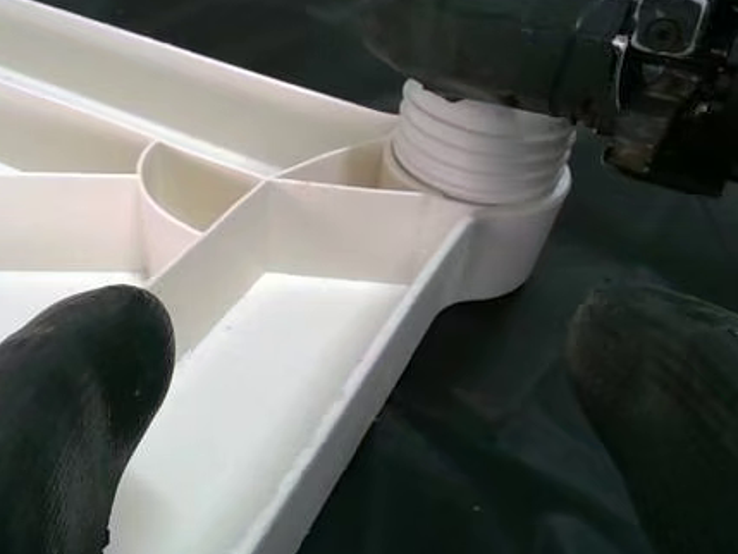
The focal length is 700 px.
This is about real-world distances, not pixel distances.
| spatial distance the spot at pixel (248,129) to the spot at pixel (88,322) | 138 millimeters |
| range to the spot at pixel (88,322) | 80 millimeters |
| the spot at pixel (157,157) z distance from camera | 195 millimeters |
| range to the spot at pixel (181,233) | 172 millimeters |
| the spot at pixel (506,11) depth value | 151 millimeters |
| the spot at pixel (516,367) depth (from camera) | 197 millimeters |
